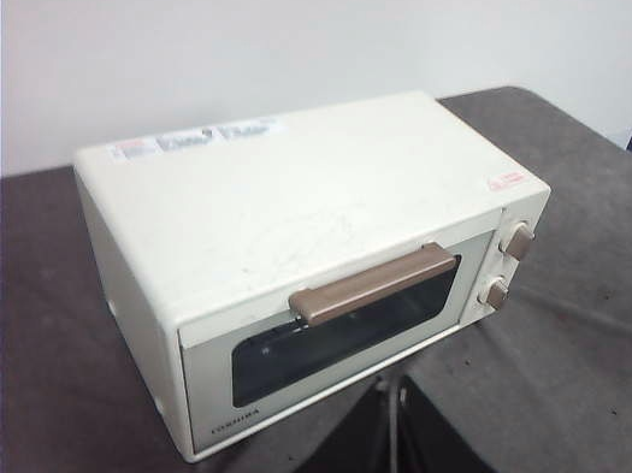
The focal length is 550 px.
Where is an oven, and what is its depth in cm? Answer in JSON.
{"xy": [300, 202], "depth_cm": 42.6}
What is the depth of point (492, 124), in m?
1.039
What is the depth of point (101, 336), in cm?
54.8
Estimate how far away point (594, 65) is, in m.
1.342
